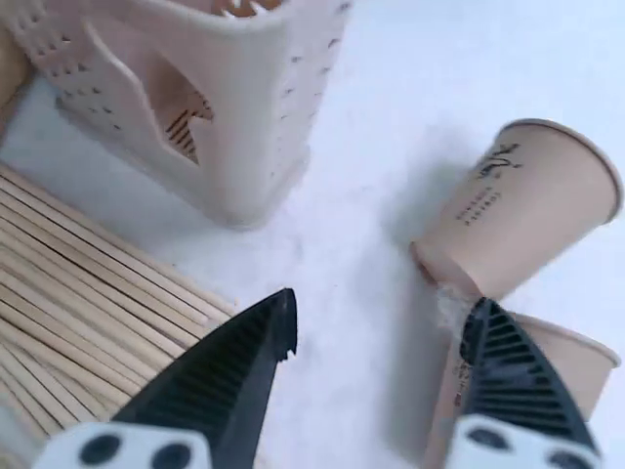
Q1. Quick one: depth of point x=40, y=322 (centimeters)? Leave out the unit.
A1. 23.2

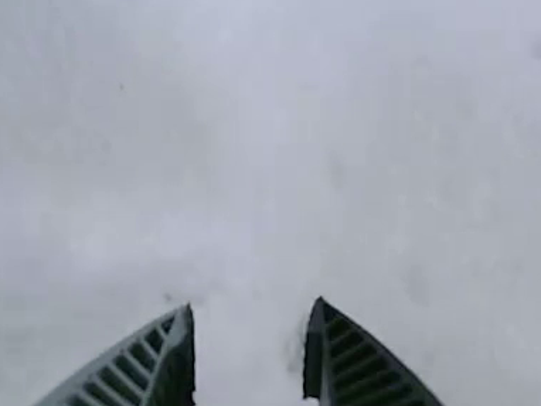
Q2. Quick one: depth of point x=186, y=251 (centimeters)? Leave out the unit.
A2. 17.2

